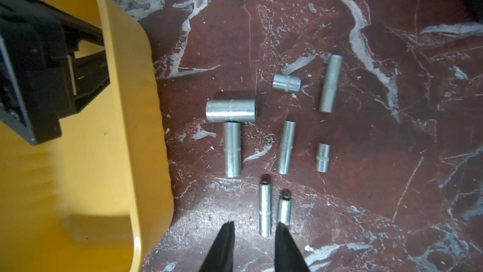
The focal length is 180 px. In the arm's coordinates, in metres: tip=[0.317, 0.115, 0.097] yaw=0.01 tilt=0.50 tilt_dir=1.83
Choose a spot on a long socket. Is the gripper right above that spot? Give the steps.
Long socket: pixel (331, 80)
Where the gripper would land: (264, 187)
Error right in the picture ≈ 0.058 m
Error up in the picture ≈ 0.092 m
Picture right, in the arm's axes = (cos(yaw), sin(yaw)) = (cos(0.01), sin(0.01)) = (1.000, 0.010)
Picture up, in the arm's axes = (-sin(yaw), cos(yaw)) = (-0.010, 1.000)
Move = error right × picture right + error up × picture up = 0.058 × (1.000, 0.010) + 0.092 × (-0.010, 1.000) = (0.057, 0.093) m
New position = tip + move = (0.317, 0.115) + (0.057, 0.093) = (0.374, 0.208) m
Distance to move = √(0.057² + 0.093²) = 0.109 m
Lined up (within 0.02 m)? 0.109 ≥ 0.02, so no
